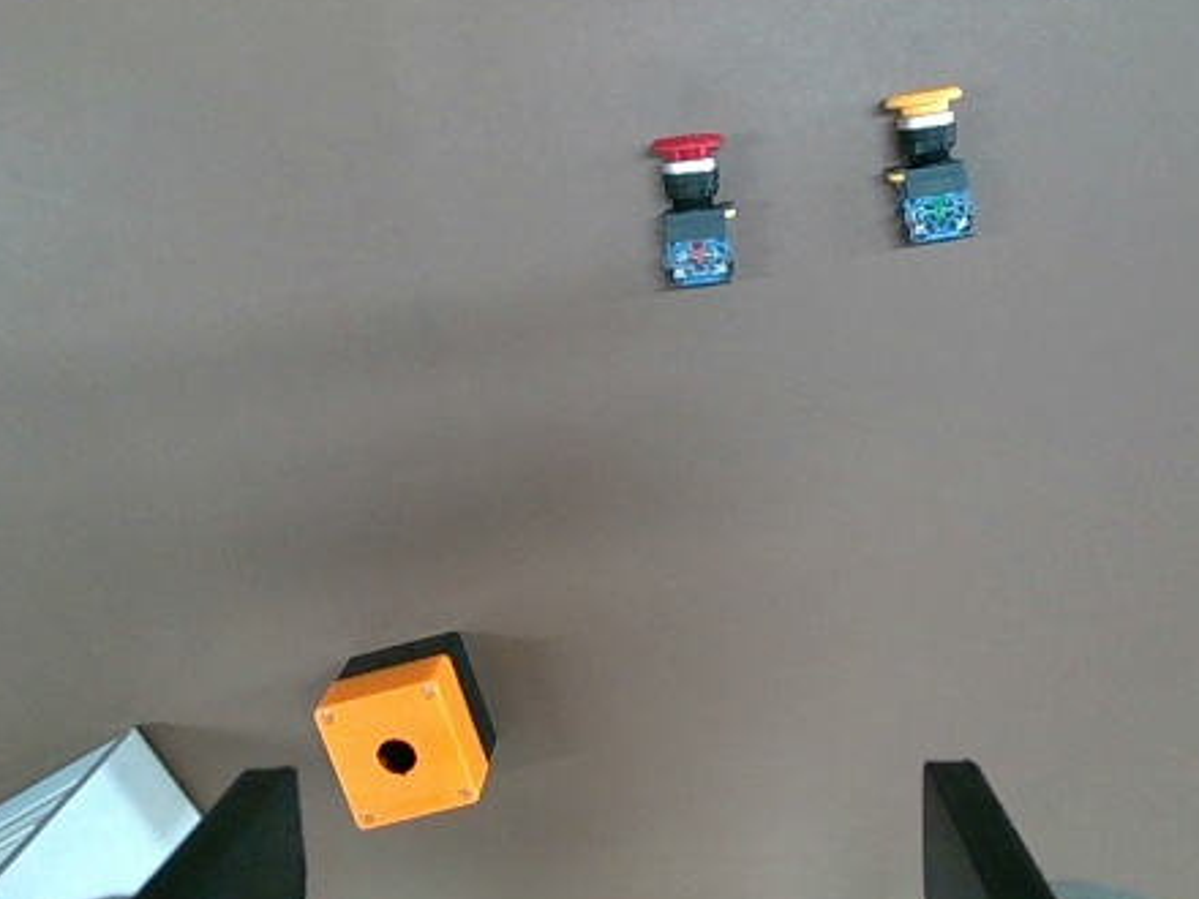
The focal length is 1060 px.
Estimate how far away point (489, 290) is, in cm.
58.1
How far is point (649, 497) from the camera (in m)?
0.61
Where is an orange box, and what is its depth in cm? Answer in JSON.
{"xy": [407, 728], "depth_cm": 57.3}
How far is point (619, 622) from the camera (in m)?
0.62
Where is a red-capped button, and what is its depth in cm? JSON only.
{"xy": [704, 143], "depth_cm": 53.6}
